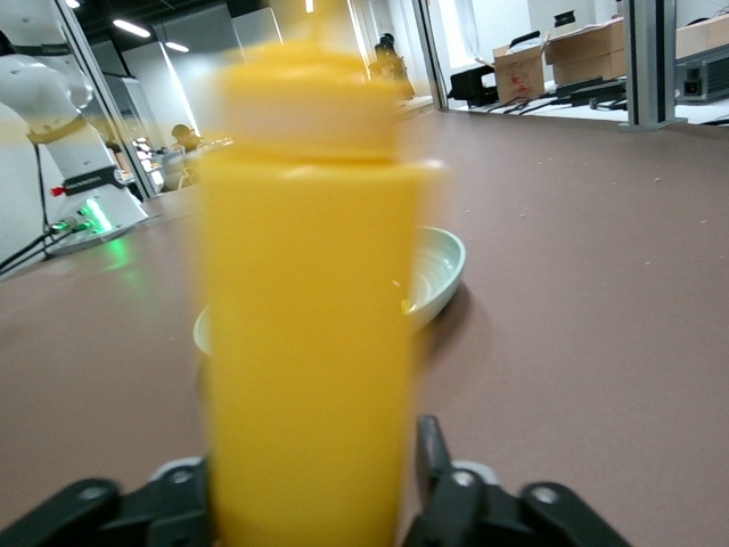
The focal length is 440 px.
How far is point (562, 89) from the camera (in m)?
1.152
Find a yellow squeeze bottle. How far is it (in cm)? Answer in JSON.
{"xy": [312, 202], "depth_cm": 8.6}
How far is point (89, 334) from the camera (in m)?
0.438
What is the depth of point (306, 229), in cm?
8.8
